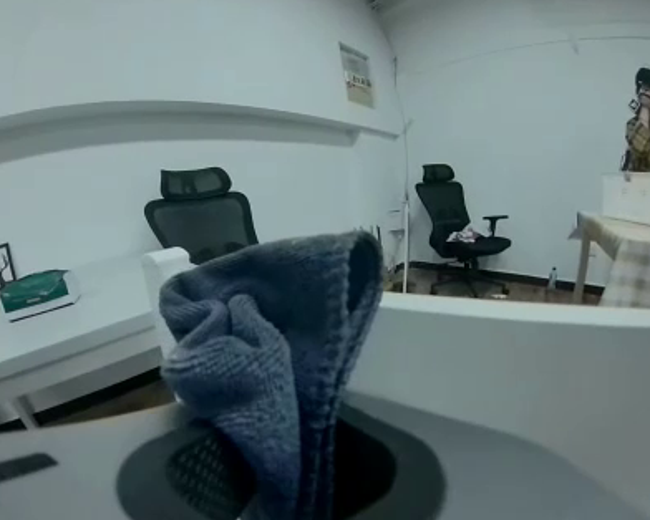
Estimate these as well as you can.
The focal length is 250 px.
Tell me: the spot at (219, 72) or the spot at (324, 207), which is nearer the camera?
The spot at (219, 72) is closer.

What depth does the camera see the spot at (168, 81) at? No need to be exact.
The camera is 92 cm from the spot at (168, 81).

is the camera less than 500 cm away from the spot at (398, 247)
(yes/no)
Yes

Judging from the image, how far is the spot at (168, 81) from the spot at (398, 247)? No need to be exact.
Roughly 240 cm.

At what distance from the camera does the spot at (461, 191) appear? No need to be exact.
I'd estimate 220 cm.

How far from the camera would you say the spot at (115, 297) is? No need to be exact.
Its depth is about 40 cm.

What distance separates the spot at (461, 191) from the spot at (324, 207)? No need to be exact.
133 cm or so.

